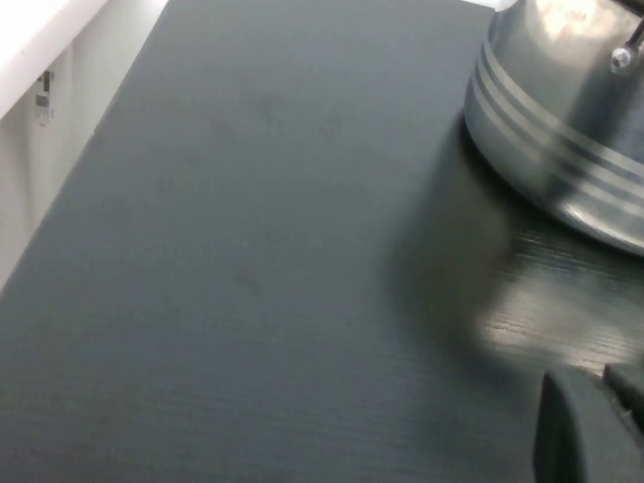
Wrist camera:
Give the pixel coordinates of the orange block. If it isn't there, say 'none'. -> none
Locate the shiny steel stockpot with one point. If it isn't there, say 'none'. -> <588, 136>
